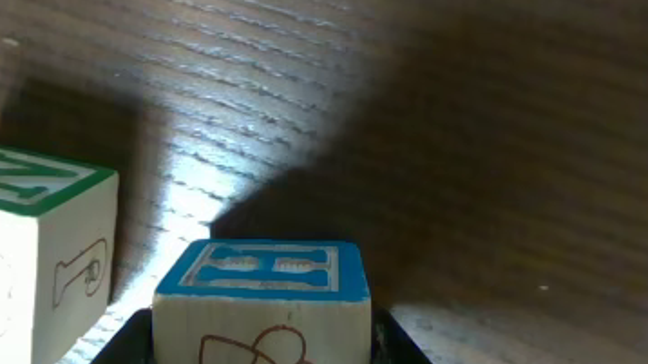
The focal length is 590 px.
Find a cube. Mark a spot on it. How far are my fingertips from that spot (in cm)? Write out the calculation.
Where the fingertips would meet: at (252, 361), depth ≈ 9.5 cm
Cube: at (261, 301), depth ≈ 8.0 cm
Ahead = object depth - fingertip depth = 8.0 - 9.5 = -1.5 cm
Right of the fingertips ≈ 0.1 cm
Down from the fingertips ≈ -1.4 cm
Total distance = sqrt(ahead^2 + right^2 + down^2) = sqrt((-1.5)^2 + 0.1^2 + (-1.4)^2) = 2.1 cm
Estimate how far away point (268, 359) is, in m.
0.080
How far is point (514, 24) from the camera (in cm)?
9.1
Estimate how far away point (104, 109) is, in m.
0.110
